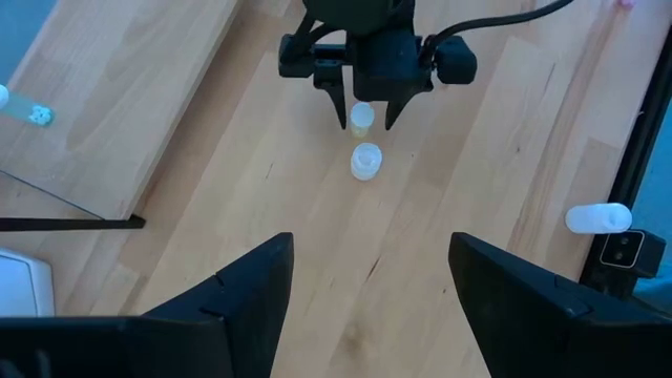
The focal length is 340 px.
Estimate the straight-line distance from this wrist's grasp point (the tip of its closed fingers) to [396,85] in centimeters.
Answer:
19.3

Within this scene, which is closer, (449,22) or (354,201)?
(354,201)

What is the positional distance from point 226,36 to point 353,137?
21.5cm

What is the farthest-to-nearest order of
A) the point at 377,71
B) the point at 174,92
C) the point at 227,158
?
the point at 227,158 → the point at 174,92 → the point at 377,71

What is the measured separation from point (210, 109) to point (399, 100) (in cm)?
26.1

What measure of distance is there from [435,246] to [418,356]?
13.0 cm

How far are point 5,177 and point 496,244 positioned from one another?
0.613m

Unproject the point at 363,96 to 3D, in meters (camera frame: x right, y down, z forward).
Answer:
(0.021, -0.080, 0.283)

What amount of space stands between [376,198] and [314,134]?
112 mm

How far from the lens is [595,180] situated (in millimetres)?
422

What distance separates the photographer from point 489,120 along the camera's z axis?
16.96 inches

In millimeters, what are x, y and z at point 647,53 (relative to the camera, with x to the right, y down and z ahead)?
(407, -184, 444)

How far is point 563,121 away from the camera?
431 mm

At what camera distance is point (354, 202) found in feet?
1.372

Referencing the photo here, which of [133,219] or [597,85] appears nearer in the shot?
[133,219]

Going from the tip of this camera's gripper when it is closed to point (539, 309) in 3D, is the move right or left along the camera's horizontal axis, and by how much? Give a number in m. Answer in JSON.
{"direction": "right", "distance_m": 0.027}

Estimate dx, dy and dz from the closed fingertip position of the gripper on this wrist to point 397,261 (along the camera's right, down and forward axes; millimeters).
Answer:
(60, 65, 300)

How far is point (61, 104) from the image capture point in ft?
1.269

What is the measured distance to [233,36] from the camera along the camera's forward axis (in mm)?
444

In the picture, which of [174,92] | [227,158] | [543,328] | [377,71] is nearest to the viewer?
[543,328]

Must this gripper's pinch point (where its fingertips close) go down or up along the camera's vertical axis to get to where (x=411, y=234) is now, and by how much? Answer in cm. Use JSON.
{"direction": "down", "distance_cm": 3.3}

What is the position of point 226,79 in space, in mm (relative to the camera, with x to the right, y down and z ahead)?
(-146, -146, 437)

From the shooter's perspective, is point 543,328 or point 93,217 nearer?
point 543,328

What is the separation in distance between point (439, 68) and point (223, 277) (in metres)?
0.300

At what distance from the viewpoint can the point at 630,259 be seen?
0.360 m

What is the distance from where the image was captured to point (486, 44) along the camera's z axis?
44.3 cm

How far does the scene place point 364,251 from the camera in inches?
16.18
